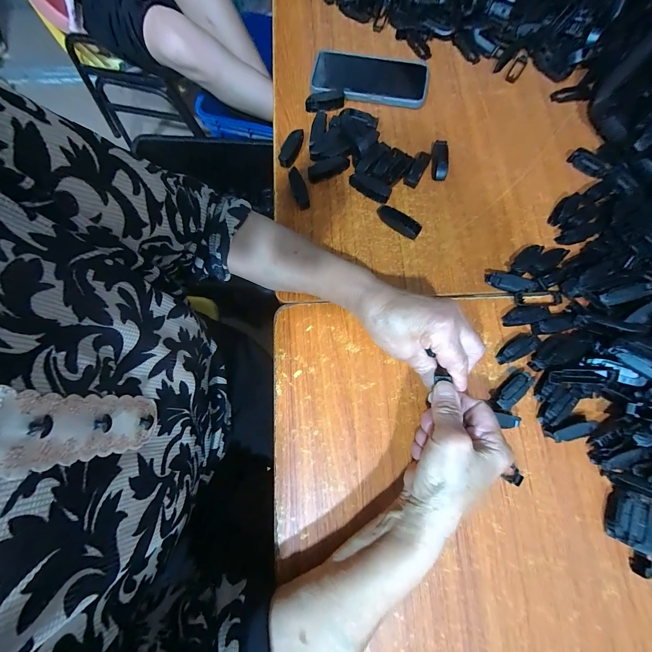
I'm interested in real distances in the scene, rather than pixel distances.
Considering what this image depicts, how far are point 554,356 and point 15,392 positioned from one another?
42.6 centimetres

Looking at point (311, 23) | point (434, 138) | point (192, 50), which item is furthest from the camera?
point (192, 50)

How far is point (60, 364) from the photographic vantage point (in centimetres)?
17.1

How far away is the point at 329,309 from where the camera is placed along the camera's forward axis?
33.7 centimetres

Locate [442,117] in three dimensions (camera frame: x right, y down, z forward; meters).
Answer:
(0.165, -0.295, 0.408)

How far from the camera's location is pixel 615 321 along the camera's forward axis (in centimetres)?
29.1

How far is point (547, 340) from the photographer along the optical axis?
1.075 feet

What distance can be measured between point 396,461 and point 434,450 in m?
0.087

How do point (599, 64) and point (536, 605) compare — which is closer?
point (536, 605)

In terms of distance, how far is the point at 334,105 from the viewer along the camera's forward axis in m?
0.410

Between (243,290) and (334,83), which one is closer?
(334,83)

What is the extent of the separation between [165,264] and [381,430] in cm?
29.0

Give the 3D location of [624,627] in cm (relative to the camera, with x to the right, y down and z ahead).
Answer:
(27.8, 28.1, 26.9)

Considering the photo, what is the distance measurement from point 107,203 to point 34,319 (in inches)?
3.75

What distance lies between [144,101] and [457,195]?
96.6 centimetres

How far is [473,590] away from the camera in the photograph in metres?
0.274

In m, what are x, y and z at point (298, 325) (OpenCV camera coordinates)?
(-0.031, -0.001, 0.332)

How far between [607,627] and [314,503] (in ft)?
0.964

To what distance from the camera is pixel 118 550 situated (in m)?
0.185

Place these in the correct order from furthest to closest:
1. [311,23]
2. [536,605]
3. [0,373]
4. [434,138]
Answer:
[311,23]
[434,138]
[536,605]
[0,373]

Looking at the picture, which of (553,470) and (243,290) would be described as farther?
(243,290)

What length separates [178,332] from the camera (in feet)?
0.891

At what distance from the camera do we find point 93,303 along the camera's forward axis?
19.4cm
